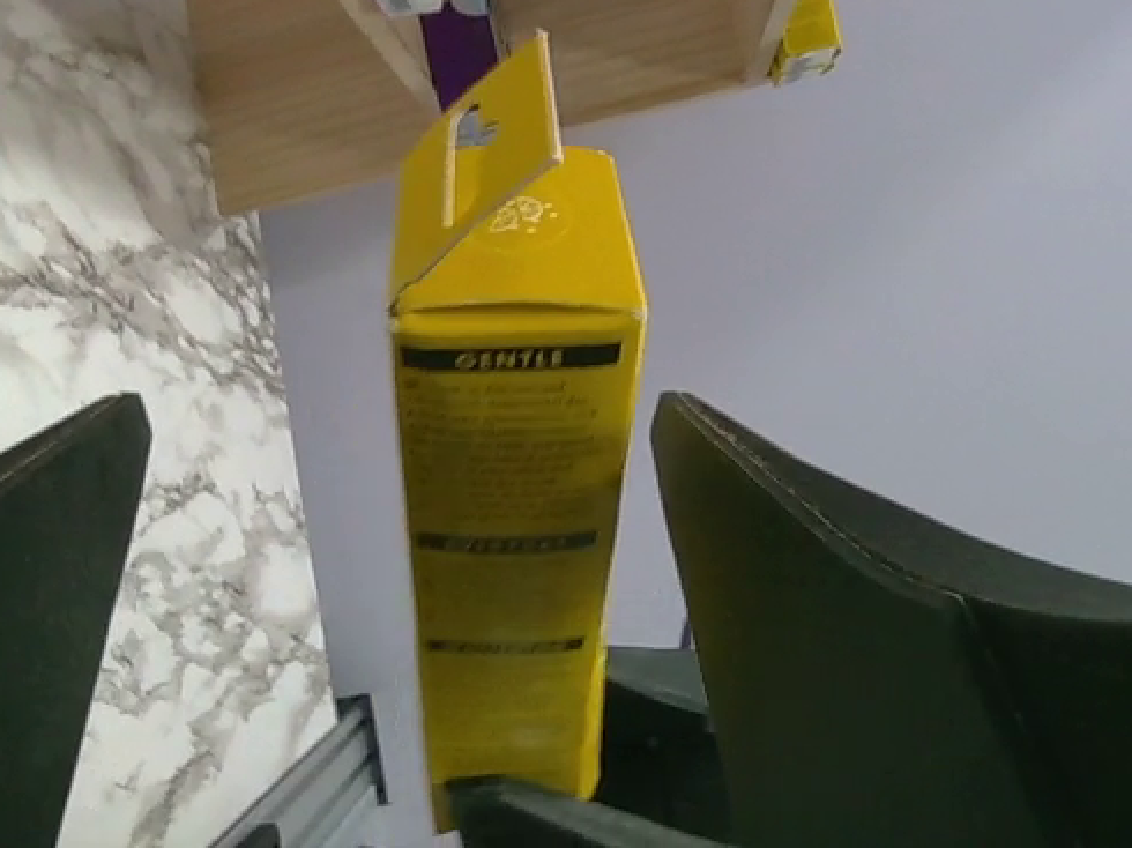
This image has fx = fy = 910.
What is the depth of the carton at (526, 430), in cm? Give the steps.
Real size ≈ 3.1 cm
Endpoints: (401, 440), (632, 422)
Size in the image = √((632 - 401)² + (440 - 422)²) = 232 px
Depth = focal length × real size / size in the image = 910 × 3.1 / 232 = 12.2 cm
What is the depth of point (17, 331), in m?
0.455
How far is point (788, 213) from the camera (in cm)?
76.5
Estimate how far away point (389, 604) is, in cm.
78.0
